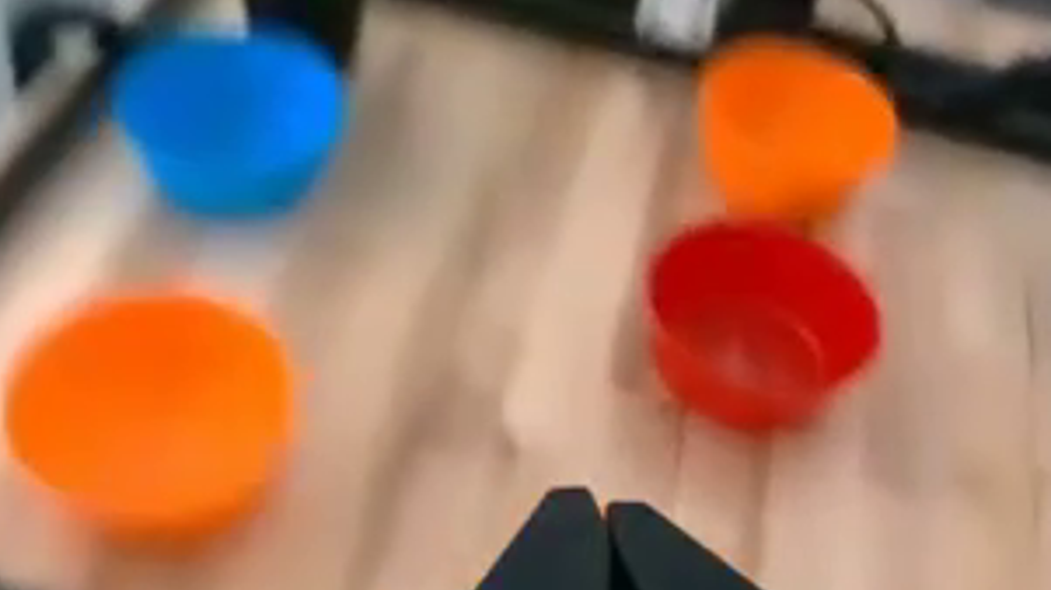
### Which direction, right or left, gets the orange mini bowl @ (148, 389) over to the central red bowl @ (762, 305)?
right

### Looking at the gripper camera image, is the central red bowl @ (762, 305) wider than 0.2 m?
no

### Is the orange mini bowl @ (148, 389) too wide for the fingers, given they open to 0.047 m?
yes

